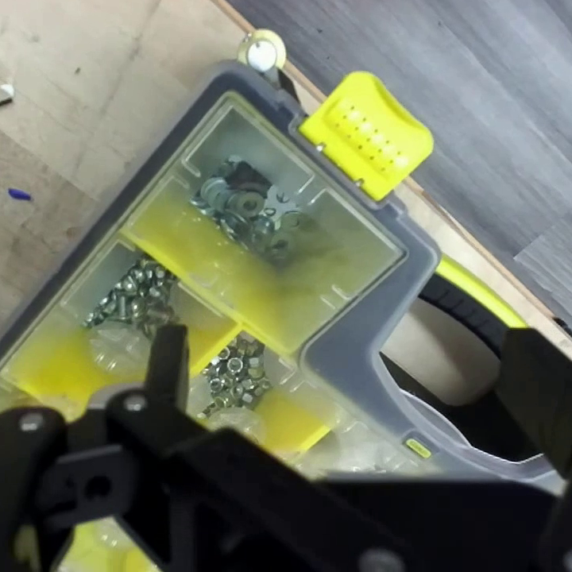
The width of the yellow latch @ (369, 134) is 4.7 cm.
